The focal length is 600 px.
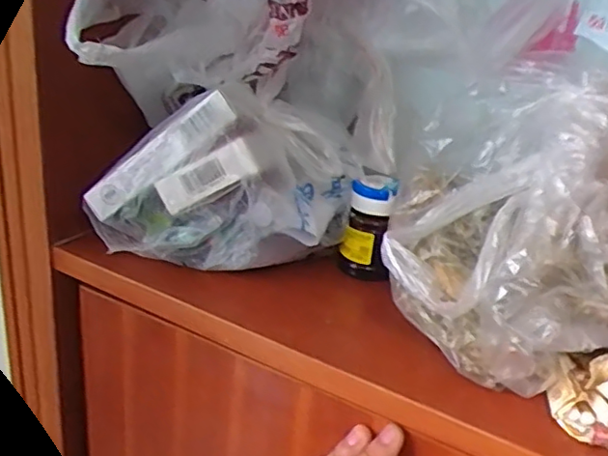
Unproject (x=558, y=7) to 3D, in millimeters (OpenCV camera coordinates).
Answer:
(162, -140, 384)

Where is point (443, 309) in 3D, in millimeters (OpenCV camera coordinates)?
(74, 43, 318)

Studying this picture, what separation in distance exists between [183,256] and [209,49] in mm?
153

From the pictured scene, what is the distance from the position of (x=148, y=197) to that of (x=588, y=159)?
27.9 centimetres

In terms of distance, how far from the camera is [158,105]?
17.76 inches

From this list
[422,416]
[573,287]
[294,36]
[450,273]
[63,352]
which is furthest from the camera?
[63,352]

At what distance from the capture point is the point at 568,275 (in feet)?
0.989

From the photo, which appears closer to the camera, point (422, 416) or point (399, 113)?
point (422, 416)

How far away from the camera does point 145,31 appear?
0.456 m

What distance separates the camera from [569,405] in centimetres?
33.0

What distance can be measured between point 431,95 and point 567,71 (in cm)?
8.7

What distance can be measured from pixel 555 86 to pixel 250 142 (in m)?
0.195

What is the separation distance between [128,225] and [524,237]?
0.267 m

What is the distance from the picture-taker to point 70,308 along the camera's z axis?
0.494 meters

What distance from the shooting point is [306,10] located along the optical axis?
1.350 ft

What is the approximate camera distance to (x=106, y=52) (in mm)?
374

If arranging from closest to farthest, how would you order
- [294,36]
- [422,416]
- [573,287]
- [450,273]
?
1. [573,287]
2. [422,416]
3. [450,273]
4. [294,36]

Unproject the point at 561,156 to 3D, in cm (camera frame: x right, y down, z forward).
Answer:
(13.9, -3.9, 32.6)

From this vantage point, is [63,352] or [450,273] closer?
[450,273]

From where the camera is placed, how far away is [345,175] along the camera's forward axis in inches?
17.32

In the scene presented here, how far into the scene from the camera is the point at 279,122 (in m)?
0.427

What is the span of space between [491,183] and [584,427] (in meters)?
0.143

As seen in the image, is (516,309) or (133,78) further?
(133,78)
